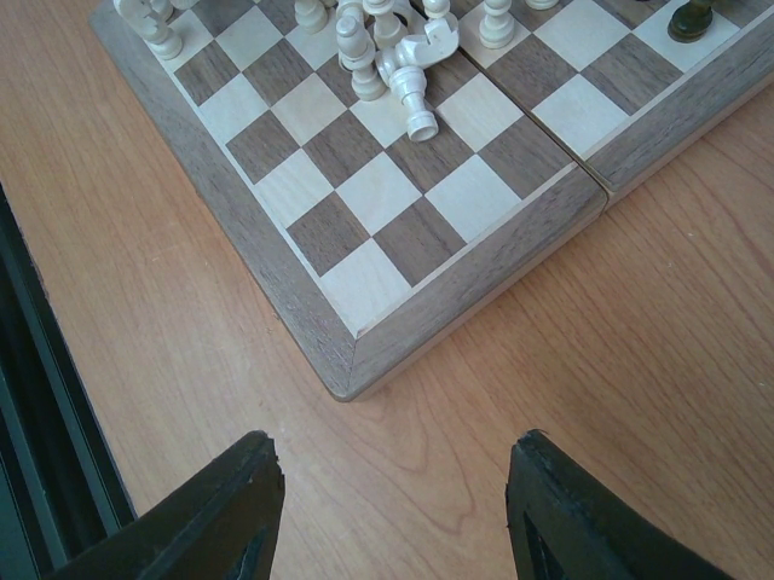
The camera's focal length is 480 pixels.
Distance from the jaw tips to the board located at (375, 236) along the approach axis (mm)?
131 mm.
What's the planar correction from the current tool axis to the board located at (375, 236) (mm)?
9 mm left, 1 mm up.
